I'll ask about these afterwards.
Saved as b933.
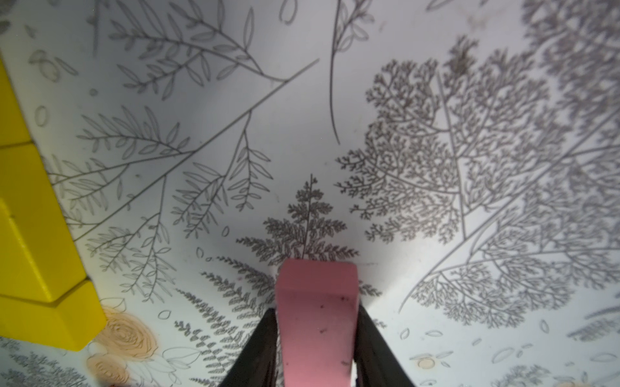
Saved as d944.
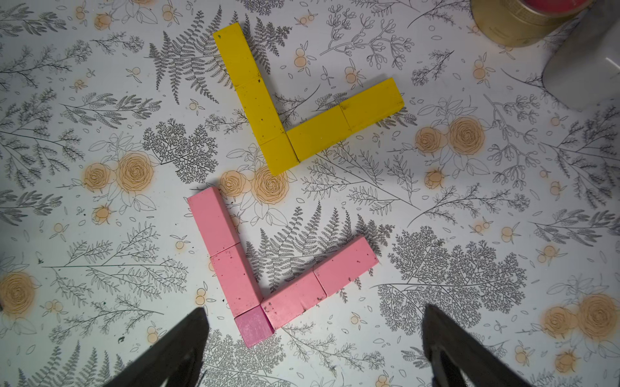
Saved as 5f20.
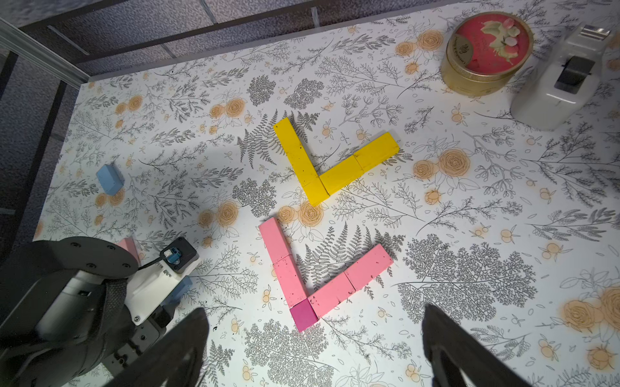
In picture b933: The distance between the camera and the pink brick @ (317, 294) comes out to 7.9 centimeters.
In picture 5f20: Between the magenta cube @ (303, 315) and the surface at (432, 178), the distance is 25.4 centimeters.
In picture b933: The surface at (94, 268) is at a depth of 10.3 centimeters.
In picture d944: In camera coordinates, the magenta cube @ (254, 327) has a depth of 21.6 centimeters.
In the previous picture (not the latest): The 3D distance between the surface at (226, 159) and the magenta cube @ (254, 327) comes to 16.4 centimeters.
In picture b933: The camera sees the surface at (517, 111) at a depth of 6.1 centimeters.
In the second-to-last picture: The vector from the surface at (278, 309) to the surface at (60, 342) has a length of 23.9 centimeters.
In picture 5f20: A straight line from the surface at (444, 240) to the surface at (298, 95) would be 32.2 centimeters long.
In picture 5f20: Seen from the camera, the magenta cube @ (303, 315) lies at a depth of 29.4 centimeters.
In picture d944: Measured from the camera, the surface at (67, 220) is 23.7 centimeters away.
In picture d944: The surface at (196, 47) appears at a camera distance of 24.3 centimeters.
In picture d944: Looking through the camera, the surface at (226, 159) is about 23.8 centimeters away.
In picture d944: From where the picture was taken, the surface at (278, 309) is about 21.6 centimeters away.
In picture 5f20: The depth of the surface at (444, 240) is 29.1 centimeters.
